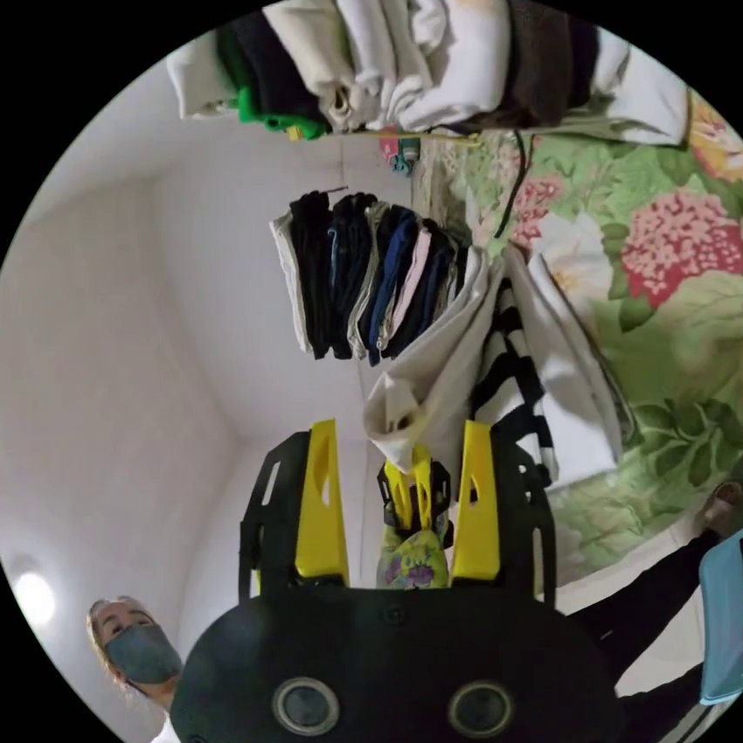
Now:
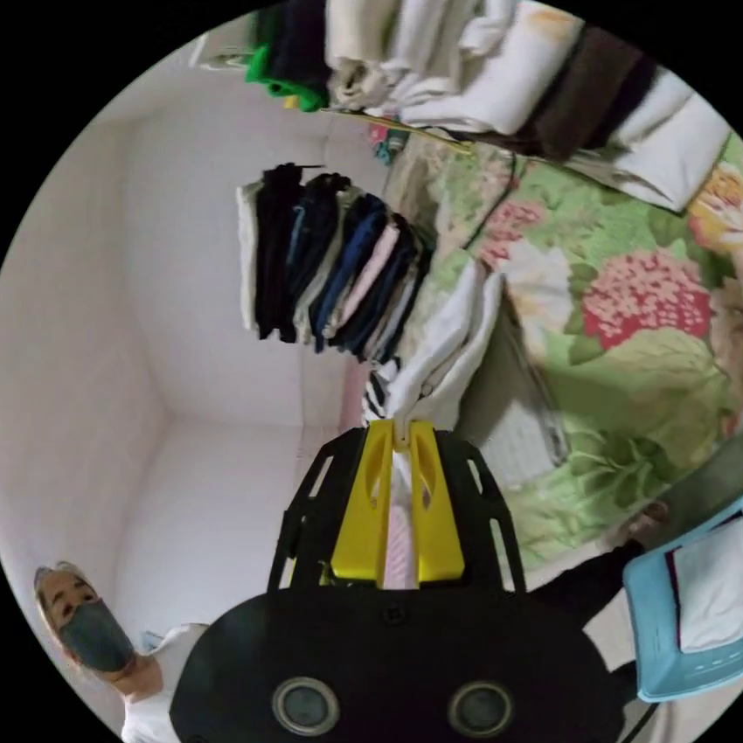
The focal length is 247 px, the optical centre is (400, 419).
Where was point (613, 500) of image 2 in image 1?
[687, 478]
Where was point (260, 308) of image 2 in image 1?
[312, 330]
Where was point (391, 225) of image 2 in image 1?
[422, 231]
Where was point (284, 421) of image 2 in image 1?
[351, 437]
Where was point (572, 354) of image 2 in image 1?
[623, 320]
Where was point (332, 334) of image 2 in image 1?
[385, 345]
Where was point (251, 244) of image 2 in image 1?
[294, 272]
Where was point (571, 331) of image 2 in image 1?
[616, 296]
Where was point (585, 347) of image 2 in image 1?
[634, 310]
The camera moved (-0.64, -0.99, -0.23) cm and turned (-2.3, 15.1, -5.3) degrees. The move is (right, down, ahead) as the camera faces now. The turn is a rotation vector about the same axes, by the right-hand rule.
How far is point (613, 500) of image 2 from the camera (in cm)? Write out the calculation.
Same point in image 1: (687, 478)
Lens distortion: too large to triangulate
Depth ≈ 12.2 cm
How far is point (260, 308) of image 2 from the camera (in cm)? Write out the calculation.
Same point in image 1: (312, 330)
Lens distortion: too large to triangulate
Depth ≈ 40.7 cm
